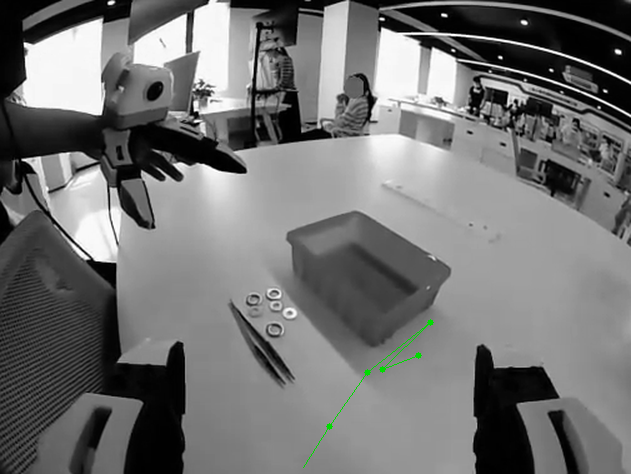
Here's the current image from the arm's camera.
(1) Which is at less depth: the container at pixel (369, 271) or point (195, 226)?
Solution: the container at pixel (369, 271)
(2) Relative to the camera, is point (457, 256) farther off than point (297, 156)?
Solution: no
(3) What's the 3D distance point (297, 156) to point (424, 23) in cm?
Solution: ~516.2 centimeters
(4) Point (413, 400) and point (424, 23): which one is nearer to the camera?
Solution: point (413, 400)
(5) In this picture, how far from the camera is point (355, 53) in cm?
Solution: ~356.3 centimeters
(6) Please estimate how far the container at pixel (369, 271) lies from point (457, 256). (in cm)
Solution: ~15.9 centimeters
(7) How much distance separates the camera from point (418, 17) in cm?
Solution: ~338.7 centimeters
